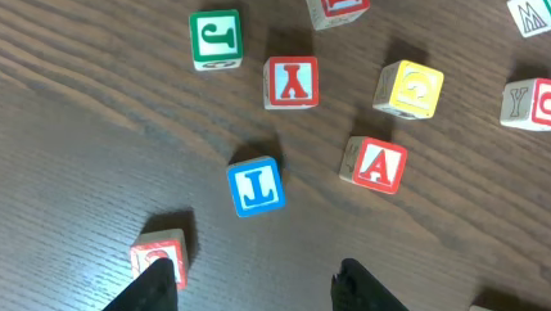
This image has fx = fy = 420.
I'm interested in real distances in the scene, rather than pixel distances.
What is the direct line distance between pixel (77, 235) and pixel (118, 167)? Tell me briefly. ~5.2 cm
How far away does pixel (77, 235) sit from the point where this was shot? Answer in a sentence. That's 26.9 cm.
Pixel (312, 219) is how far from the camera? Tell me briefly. Somewhere near 29.1 cm.
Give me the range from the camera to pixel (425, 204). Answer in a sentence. I'd estimate 30.2 cm.
